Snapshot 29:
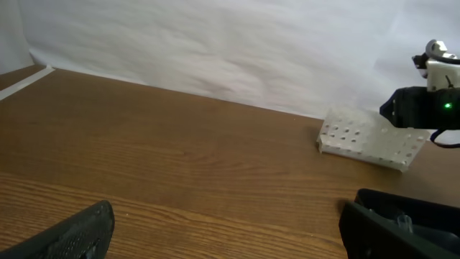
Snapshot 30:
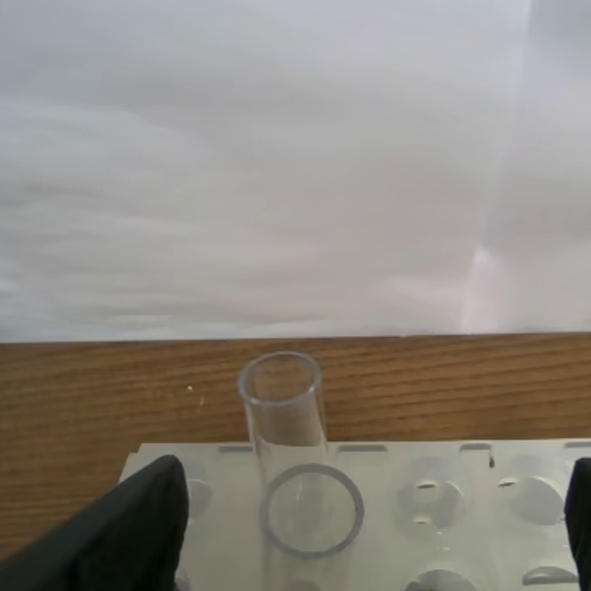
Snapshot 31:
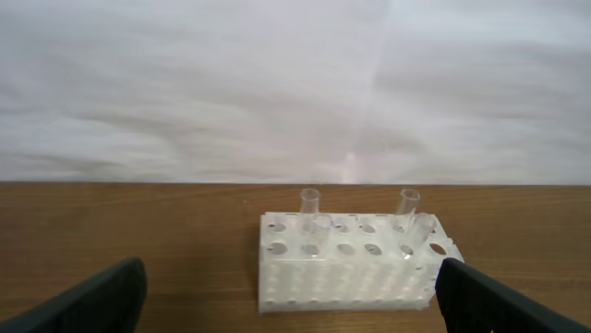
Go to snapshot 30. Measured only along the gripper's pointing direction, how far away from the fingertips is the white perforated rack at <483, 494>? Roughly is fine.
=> approx. 3cm
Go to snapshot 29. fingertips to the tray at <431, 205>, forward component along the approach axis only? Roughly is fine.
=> approx. 20cm
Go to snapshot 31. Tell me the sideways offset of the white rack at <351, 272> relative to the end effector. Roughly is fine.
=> 5cm to the right
